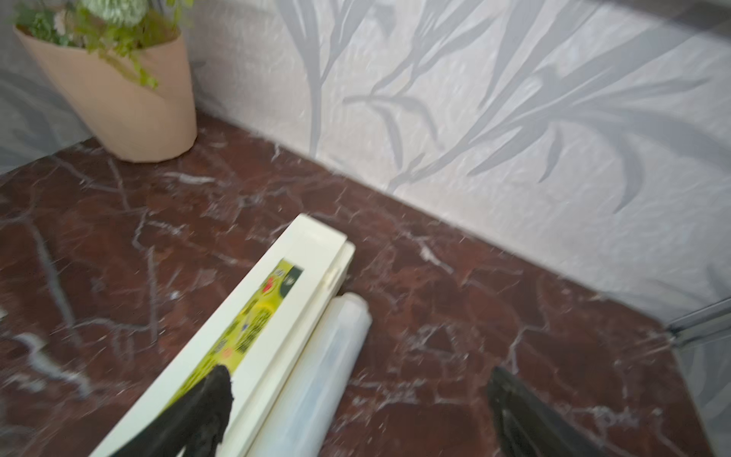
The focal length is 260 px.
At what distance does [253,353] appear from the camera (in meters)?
0.235

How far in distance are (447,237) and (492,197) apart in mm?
120

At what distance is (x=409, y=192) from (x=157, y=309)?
0.479 metres

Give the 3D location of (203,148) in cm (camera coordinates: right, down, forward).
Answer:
(-31.3, -15.3, 52.2)

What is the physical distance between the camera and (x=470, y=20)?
14.22 inches

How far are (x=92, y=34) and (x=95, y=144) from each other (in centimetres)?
23.3

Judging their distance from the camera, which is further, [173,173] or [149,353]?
[173,173]

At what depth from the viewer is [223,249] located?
39.5 centimetres

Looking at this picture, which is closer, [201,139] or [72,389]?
[72,389]

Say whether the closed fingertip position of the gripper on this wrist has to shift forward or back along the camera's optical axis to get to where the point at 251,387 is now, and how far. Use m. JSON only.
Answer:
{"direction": "forward", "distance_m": 0.124}

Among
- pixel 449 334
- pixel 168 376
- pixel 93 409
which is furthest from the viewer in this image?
pixel 449 334

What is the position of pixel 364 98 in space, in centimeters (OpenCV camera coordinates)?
(1.4, -23.3, 49.2)

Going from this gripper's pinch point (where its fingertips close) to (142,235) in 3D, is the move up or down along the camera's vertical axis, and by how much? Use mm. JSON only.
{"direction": "up", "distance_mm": 42}

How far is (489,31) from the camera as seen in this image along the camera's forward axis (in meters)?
0.360

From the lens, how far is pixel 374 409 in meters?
0.304

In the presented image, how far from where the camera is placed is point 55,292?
31.6 centimetres

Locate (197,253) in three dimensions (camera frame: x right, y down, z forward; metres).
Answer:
(-0.237, 0.034, 0.382)

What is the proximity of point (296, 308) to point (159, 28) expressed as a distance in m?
0.454

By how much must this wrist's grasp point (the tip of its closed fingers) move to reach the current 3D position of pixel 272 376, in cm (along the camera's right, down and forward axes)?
(-7.8, 7.5, 14.1)

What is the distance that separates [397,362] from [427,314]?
0.086 metres

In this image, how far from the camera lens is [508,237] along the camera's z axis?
544mm

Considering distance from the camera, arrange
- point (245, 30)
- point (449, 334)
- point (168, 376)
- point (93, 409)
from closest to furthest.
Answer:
point (168, 376)
point (93, 409)
point (449, 334)
point (245, 30)

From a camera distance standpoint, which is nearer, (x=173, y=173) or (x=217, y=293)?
(x=217, y=293)

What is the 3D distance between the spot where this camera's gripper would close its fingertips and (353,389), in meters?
0.254

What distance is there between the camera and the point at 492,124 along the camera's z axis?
1.414 feet

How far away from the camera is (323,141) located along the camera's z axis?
58.7 centimetres

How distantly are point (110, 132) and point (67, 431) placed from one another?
39.7 centimetres
